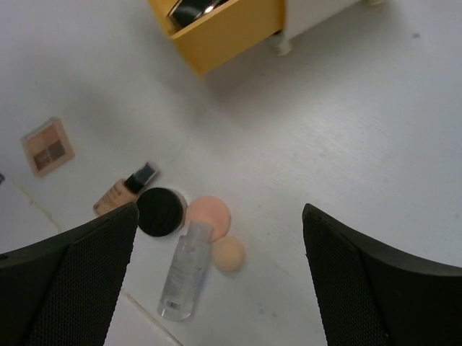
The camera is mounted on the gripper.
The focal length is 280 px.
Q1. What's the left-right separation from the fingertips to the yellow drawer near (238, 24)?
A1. 1.1 cm to the right

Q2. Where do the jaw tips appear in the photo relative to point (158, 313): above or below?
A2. above

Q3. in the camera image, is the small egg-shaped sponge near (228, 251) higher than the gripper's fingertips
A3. no

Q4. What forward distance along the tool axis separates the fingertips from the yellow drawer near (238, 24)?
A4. 15.8 cm

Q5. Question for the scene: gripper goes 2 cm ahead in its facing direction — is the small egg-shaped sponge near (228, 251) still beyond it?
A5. yes

